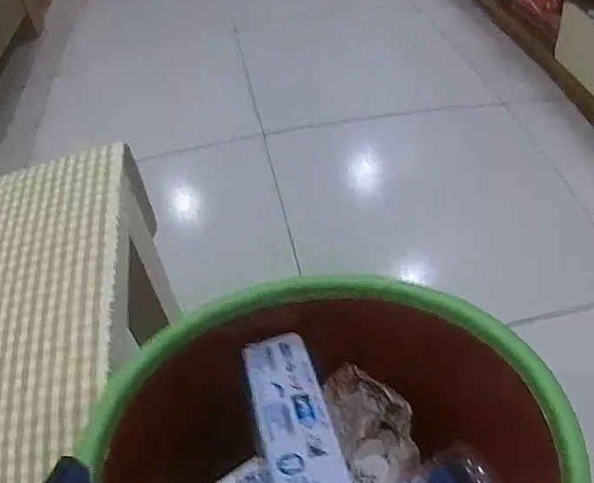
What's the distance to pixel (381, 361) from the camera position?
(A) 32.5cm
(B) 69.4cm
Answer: (A) 32.5cm
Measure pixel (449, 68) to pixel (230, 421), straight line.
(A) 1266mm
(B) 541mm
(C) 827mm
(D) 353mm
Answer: (A) 1266mm
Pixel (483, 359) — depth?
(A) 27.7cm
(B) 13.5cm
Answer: (A) 27.7cm
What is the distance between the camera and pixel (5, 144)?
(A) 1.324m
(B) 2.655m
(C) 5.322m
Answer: (A) 1.324m
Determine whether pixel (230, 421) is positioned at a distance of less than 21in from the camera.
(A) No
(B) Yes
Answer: (B) Yes
